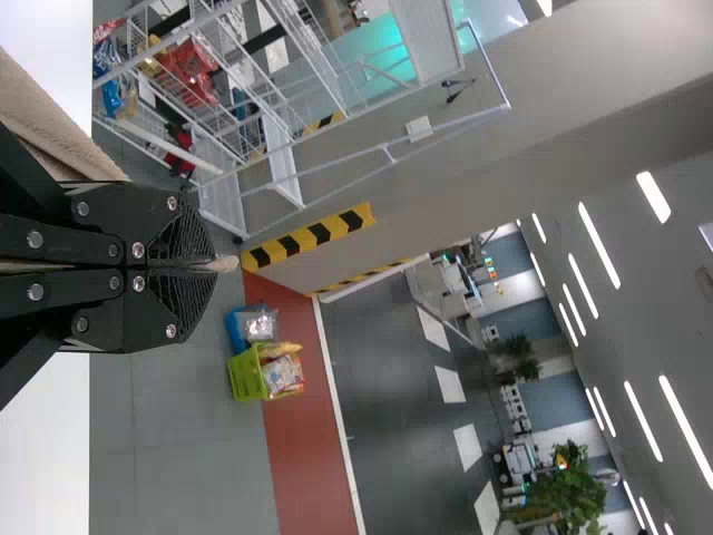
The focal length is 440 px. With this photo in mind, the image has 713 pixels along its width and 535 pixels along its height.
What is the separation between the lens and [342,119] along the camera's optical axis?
194.1cm

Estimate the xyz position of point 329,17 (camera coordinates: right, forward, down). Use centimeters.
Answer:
(-60.2, 810.0, -461.4)

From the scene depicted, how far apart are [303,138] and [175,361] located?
1.11 metres

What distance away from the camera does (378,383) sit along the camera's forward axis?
12.791 feet

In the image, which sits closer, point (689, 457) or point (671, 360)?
point (671, 360)

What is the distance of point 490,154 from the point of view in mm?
2074

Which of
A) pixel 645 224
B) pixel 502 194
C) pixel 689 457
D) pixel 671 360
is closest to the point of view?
pixel 502 194

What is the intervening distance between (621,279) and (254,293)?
16.450ft

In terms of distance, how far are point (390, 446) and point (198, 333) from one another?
2313mm

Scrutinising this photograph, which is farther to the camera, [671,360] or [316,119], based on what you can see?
[671,360]

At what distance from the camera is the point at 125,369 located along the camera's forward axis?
4.962ft

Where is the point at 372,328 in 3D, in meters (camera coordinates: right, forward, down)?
(0.109, 4.323, 0.624)

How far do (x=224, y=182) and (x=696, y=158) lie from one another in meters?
2.94

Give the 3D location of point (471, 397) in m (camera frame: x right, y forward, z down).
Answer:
(2.146, 8.533, 2.588)

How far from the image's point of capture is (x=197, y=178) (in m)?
2.17

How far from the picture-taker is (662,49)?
1.90 m

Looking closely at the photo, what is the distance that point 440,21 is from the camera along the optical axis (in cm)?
157.7

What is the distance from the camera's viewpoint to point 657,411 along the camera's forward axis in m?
6.06

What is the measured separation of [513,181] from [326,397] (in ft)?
5.78

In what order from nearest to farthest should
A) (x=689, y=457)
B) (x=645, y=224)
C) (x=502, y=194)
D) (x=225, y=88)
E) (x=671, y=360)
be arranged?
(x=502, y=194), (x=225, y=88), (x=645, y=224), (x=671, y=360), (x=689, y=457)

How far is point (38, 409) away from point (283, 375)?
1577 millimetres

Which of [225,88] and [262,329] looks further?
[225,88]

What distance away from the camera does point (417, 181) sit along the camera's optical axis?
7.181ft
